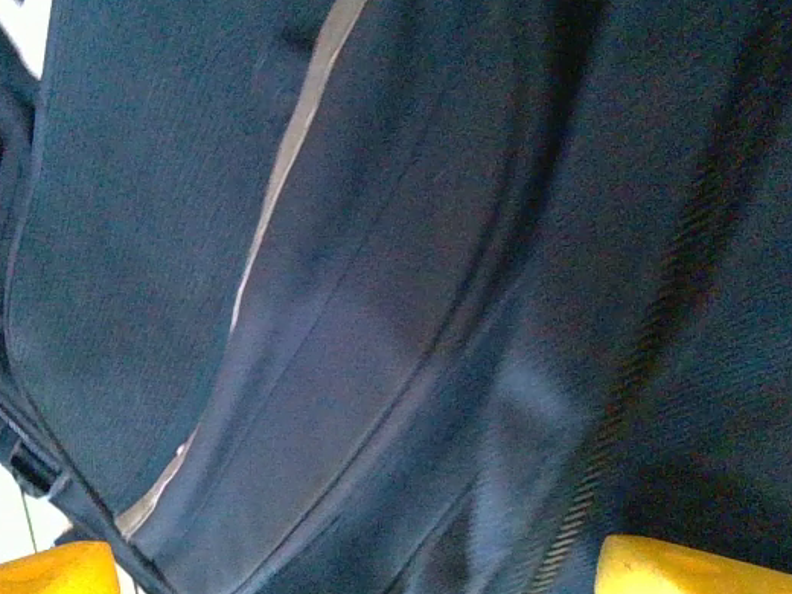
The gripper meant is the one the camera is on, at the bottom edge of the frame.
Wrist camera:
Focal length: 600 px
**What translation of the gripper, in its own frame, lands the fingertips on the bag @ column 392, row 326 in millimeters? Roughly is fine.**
right by 8 / up by 23 / forward by 40

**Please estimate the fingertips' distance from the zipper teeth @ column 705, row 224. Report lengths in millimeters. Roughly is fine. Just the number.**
71

